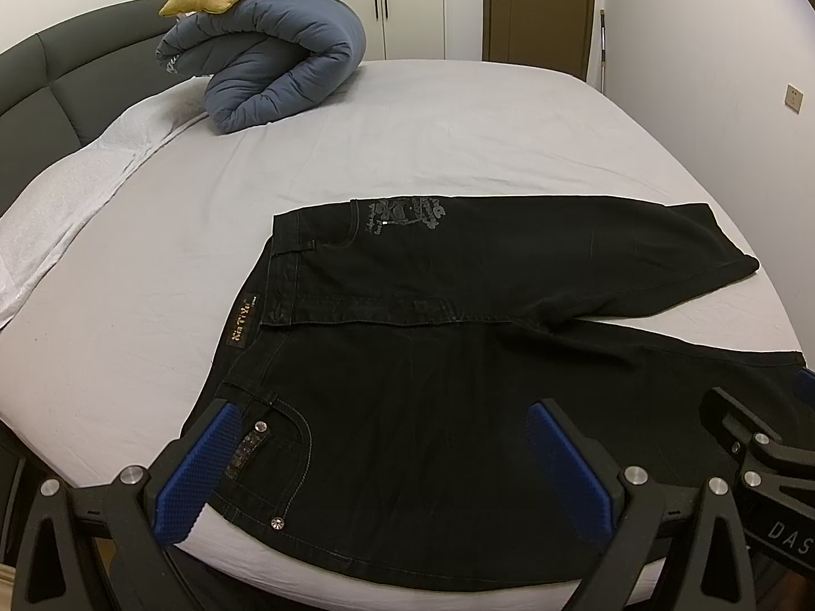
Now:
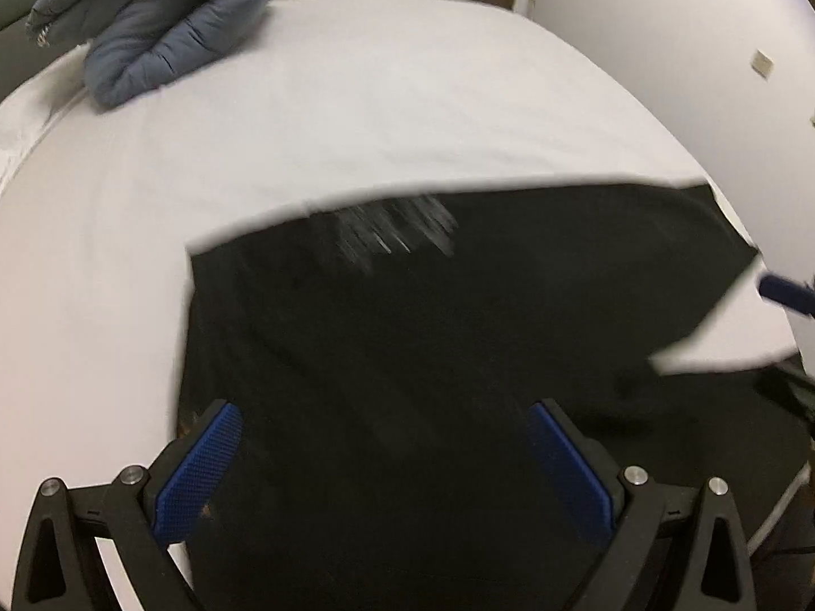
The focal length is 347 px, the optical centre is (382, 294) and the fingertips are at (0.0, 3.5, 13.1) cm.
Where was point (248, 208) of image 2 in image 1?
[316, 202]
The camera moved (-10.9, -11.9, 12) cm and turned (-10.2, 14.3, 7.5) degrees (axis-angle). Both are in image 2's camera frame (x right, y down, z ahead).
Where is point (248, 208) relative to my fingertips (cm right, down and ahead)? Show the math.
In image 1: (316, 202)
Lens distortion: small
Without the rotation = (316, 202) rotated by (10.2, -14.3, -7.5) degrees = (193, 137)
Shift in y = 137 - 208 = -71 px
Pixels from centre = 137 - 294 = -157 px
Depth = (focal length * move down - pixels from centre * move ahead) / shift = (347 * (-11.9) - (-157) * 12) / (-71) = (-4129.3 - (-1884)) / (-71) = -2245.3 / (-71) = 31.6 cm
Right of the camera ~ -13.2 cm
Down from the camera ~ -8.5 cm
From the fingertips = (right, down, depth) - fingertips = (-13.2, -8.5, 31.6) - (0.0, 3.5, 13.1) = (-13.2, -12.0, 18.5) cm
Would the fingertips close on that exact spot? no
